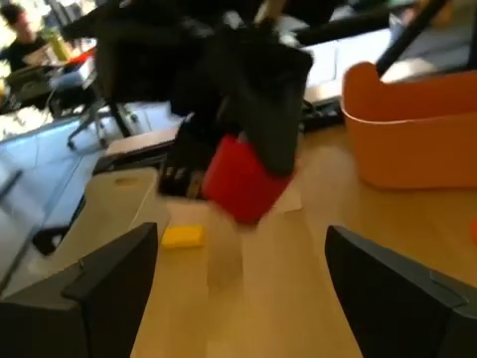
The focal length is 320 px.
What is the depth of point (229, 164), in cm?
15.5
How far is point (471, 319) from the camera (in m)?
0.052
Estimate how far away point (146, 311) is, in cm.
41.4
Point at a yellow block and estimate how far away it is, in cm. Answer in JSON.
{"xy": [181, 237], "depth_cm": 48.1}
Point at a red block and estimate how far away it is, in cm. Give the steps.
Position in the image: (240, 187)
Endpoints: (213, 160), (273, 204)
Span in pixels = √((273 - 213)² + (204 - 160)²) = 74 px
Real span ≈ 3.7 cm
Depth = focal length · real span / span in pixels = 320 · 3.7 / 74 = 16.0 cm
